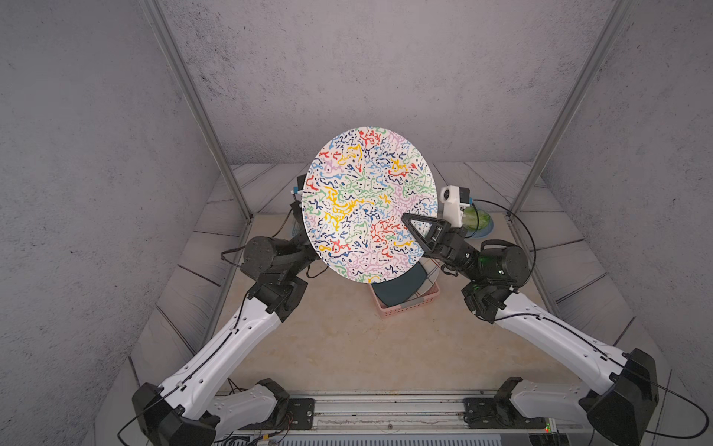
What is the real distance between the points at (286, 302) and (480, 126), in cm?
87.6
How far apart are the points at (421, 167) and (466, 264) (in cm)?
19.7
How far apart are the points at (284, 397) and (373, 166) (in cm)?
56.5
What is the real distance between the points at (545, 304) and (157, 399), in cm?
107.7
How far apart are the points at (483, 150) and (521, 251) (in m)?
0.68
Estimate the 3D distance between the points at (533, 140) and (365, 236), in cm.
89.1
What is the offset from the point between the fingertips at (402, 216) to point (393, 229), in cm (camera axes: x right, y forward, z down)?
-1.7, -0.9, 2.3
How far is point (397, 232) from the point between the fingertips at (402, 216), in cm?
3.1
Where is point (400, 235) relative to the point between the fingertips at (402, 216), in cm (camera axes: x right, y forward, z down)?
-0.4, -0.2, 3.3
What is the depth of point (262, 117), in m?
0.94
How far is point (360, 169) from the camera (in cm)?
44.9
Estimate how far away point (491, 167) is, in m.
1.10
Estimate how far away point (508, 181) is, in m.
1.16
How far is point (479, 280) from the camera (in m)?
0.54
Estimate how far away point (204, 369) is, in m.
0.41
